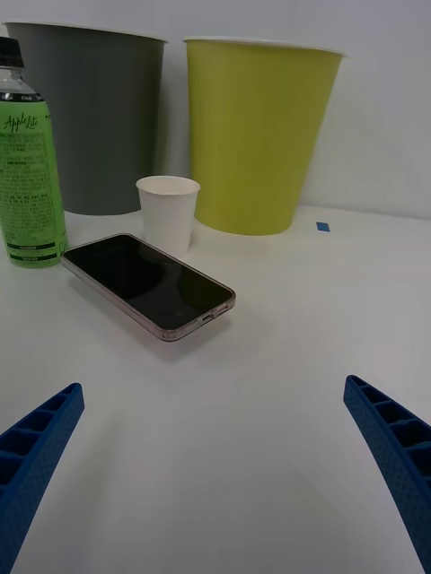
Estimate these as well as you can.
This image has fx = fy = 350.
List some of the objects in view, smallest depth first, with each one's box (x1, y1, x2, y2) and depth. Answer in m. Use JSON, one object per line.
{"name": "black smartphone", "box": [62, 234, 235, 341], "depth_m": 0.282}
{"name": "green plastic bottle", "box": [0, 38, 67, 268], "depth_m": 0.349}
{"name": "white paper cup", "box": [136, 176, 200, 257], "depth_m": 0.376}
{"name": "yellow-green bucket", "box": [185, 38, 342, 235], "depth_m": 0.407}
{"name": "dark gray bucket", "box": [6, 22, 165, 215], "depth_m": 0.427}
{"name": "small blue square", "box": [316, 222, 330, 232], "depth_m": 0.562}

